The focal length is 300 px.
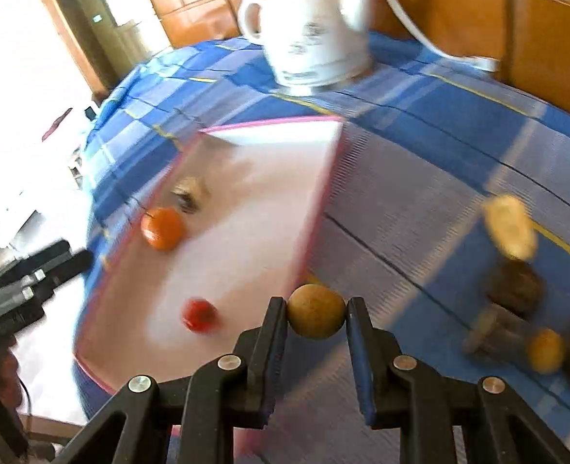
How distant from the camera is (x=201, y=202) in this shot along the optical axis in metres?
0.304

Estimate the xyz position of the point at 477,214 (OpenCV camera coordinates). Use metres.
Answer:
(0.154, -0.013, 0.203)

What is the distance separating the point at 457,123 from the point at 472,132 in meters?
0.022

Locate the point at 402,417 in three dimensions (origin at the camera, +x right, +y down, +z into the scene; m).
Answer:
(0.028, 0.046, 0.059)

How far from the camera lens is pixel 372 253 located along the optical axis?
215 millimetres

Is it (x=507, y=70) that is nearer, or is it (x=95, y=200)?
(x=507, y=70)

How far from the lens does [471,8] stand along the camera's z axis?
262 mm

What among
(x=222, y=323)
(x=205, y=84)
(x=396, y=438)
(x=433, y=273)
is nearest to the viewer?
(x=396, y=438)

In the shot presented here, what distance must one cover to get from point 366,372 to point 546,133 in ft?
1.097

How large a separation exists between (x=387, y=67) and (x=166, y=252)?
38.7cm

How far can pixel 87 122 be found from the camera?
5.828ft

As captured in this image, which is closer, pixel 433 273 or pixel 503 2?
pixel 433 273

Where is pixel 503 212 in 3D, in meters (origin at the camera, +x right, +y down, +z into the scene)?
(0.154, -0.013, 0.169)

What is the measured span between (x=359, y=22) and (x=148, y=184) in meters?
0.355

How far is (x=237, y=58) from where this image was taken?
60.3 cm

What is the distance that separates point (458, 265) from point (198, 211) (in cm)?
24.4

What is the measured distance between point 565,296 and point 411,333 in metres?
0.126

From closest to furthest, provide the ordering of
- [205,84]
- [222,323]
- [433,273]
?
[433,273] < [222,323] < [205,84]

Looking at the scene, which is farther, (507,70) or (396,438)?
(507,70)

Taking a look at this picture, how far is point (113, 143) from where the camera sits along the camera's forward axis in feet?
1.805

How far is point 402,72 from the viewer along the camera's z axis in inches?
14.21

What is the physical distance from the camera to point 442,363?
15.4 centimetres

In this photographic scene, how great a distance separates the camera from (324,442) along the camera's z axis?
14.7 centimetres
